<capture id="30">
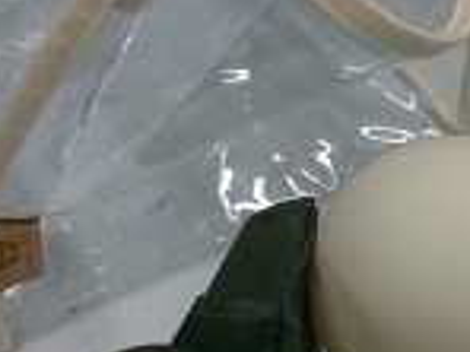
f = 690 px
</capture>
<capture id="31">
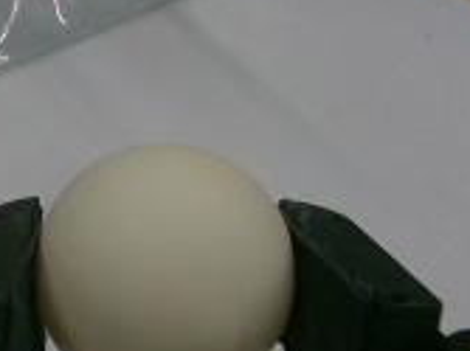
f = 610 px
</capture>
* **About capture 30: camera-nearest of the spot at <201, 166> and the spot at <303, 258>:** The spot at <303, 258>
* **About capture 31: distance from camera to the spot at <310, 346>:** 8.4 cm
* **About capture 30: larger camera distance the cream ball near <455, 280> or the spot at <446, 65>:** The spot at <446, 65>
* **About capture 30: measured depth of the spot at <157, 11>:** 41.6 cm
